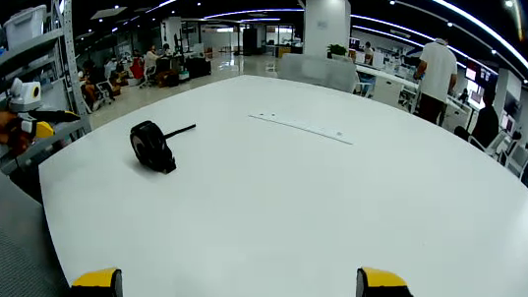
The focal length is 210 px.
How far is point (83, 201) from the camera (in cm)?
31.9
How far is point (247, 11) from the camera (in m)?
4.998
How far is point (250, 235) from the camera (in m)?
0.266
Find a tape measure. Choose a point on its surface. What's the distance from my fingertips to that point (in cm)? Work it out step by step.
Where the fingertips would meet: at (244, 268), depth ≈ 12.5 cm
Tape measure: at (151, 145), depth ≈ 36.0 cm
Forward = object depth - fingertip depth = 36.0 - 12.5 = 23.5 cm
Right of the fingertips ≈ -16.5 cm
Down from the fingertips ≈ -11.5 cm
Distance = √(forward² + right² + down²) = √(23.5² + (-16.5)² + (-11.5)²) = 30.9 cm
